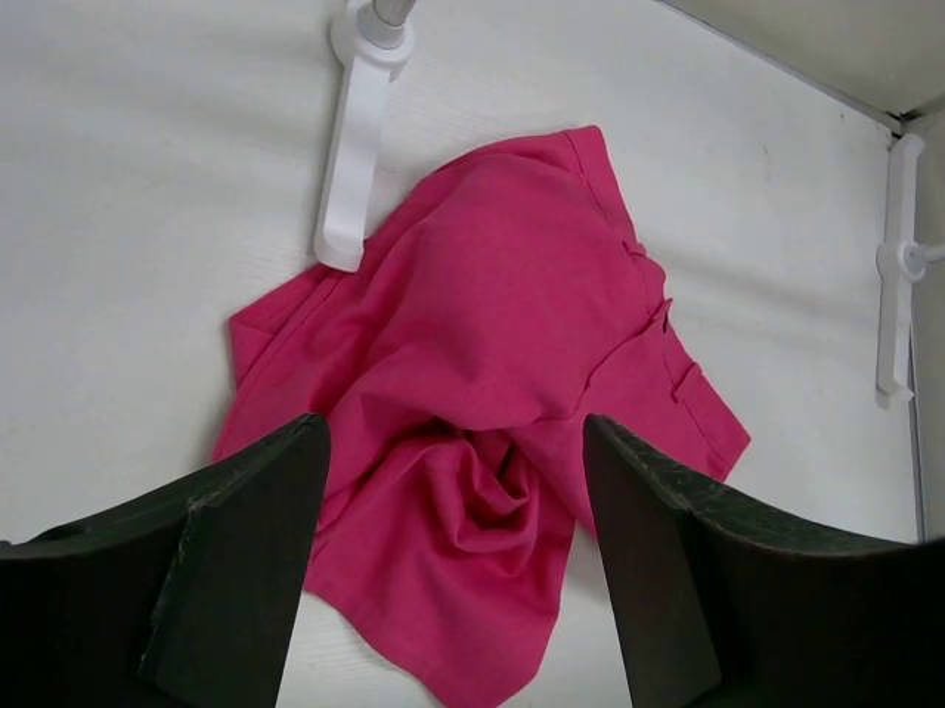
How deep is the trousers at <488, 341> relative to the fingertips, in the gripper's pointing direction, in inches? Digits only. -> 5.8
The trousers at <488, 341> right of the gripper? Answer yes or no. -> Yes
